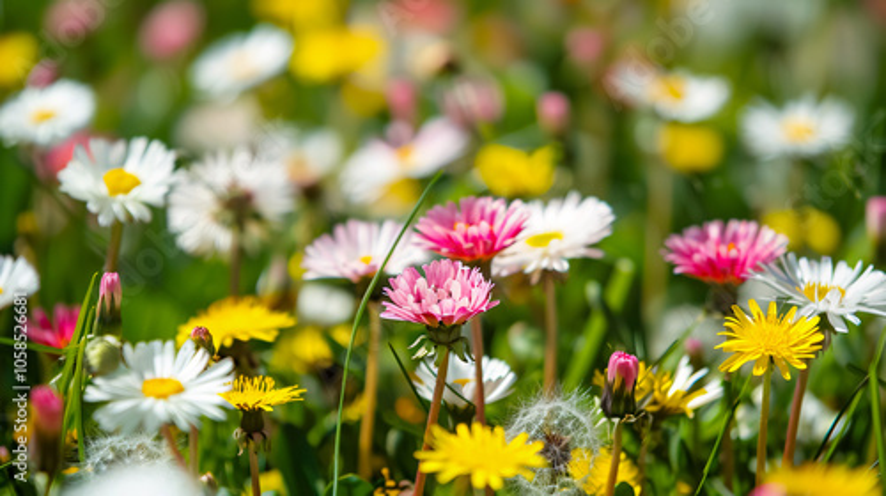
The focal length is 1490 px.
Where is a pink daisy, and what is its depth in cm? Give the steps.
Location: (723, 250)
Edge pixels: (665, 255), (785, 245)
Span in the image = √((785 - 665)² + (255 - 245)²) = 120 px
Actual span ≈ 2.6 cm
Depth = focal length · actual span / span in the image = 1490 · 2.6 / 120 = 32.3 cm
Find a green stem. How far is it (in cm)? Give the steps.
Location: (550, 333)
Edge pixels: (548, 271), (550, 395)
Span in the image = √((550 - 548)² + (395 - 271)²) = 124 px
Actual span ≈ 2.9 cm
Depth = focal length · actual span / span in the image = 1490 · 2.9 / 124 = 34.8 cm
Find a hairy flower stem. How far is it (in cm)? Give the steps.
Location: (371, 392)
Edge pixels: (364, 477), (376, 302)
Span in the image = √((376 - 364)² + (477 - 302)²) = 175 px
Actual span ≈ 3.9 cm
Depth = focal length · actual span / span in the image = 1490 · 3.9 / 175 = 33.2 cm
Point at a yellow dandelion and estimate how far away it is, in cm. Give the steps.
Location: (479, 456)
Edge pixels: (415, 454), (543, 457)
Span in the image = √((543 - 415)² + (457 - 454)²) = 128 px
Actual span ≈ 2.3 cm
Depth = focal length · actual span / span in the image = 1490 · 2.3 / 128 = 26.8 cm
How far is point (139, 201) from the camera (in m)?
0.338
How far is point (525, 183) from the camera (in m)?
0.418
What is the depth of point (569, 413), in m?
0.303
